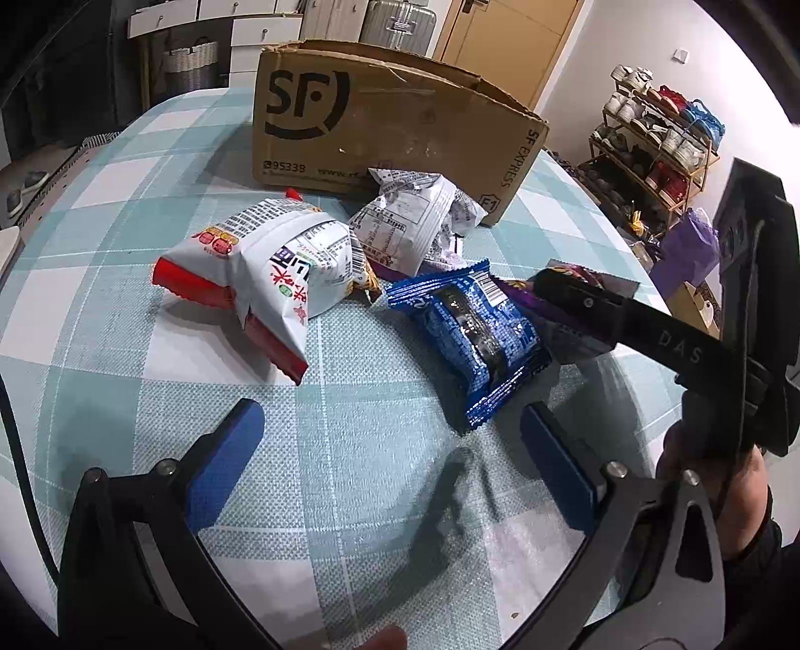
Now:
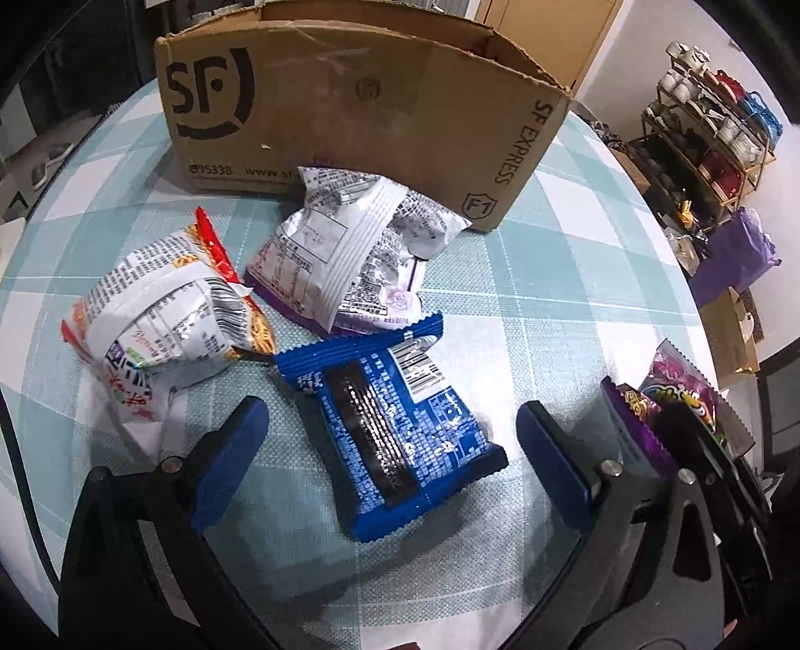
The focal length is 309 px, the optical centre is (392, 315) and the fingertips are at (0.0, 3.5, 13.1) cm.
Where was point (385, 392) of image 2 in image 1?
[474, 299]
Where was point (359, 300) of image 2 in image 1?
[431, 255]
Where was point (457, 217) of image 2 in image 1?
[480, 207]
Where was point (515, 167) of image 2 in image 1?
[514, 174]
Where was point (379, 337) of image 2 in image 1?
[458, 271]
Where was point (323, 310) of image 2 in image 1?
[412, 258]
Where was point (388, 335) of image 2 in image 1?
[463, 270]
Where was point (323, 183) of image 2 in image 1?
[397, 178]
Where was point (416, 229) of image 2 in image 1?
[459, 212]
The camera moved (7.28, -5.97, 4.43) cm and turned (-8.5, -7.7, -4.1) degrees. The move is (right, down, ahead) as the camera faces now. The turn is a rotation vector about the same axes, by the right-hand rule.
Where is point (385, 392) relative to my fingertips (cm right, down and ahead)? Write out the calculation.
In image 1: (474, 299)
Lens distortion: small
Corrected for the turn = (474, 299) rotated by (8.5, 7.7, 4.1) degrees = (525, 258)
Disparity in x = 525 - 385 = 140 px
Pixels from centre = 525 - 392 = 133 px
Depth = (focal length * move right - pixels from centre * move ahead) / disparity = (309 * 7.28 - 133 * 4.43) / 140 = (2249.52 - 589.19) / 140 = 1660.33 / 140 = 11.9 cm
Right of the camera = (x - centre x) * depth / focal length = (385 - 392) * 11.9 / 309 = -0.3 cm
Down from the camera = (y - centre y) * depth / focal length = (392 - 315) * 11.9 / 309 = 3.0 cm
Offset = (right, down, depth) - fingertips = (-0.3, 3.0, 11.9) - (0.0, 3.5, 13.1) = (-0.3, -0.5, -1.2) cm
If I closed now, would that point be between the fingertips? yes
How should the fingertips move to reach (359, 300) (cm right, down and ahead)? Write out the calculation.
In image 1: (431, 255)
Lens distortion: small
Corrected for the turn = (431, 255) rotated by (8.5, 7.7, 4.1) degrees = (483, 208)
Disparity in x = 483 - 359 = 124 px
Pixels from centre = 483 - 392 = 91 px
Depth = (focal length * move right - pixels from centre * move ahead) / disparity = (309 * 7.28 - 91 * 4.43) / 124 = (2249.52 - 403.13) / 124 = 1846.39 / 124 = 14.9 cm
Right of the camera = (x - centre x) * depth / focal length = (359 - 392) * 14.9 / 309 = -1.6 cm
Down from the camera = (y - centre y) * depth / focal length = (300 - 315) * 14.9 / 309 = -0.7 cm
Offset = (right, down, depth) - fingertips = (-1.6, -0.7, 14.9) - (0.0, 3.5, 13.1) = (-1.6, -4.2, 1.8) cm
If I closed now, would that point be between the fingertips? no
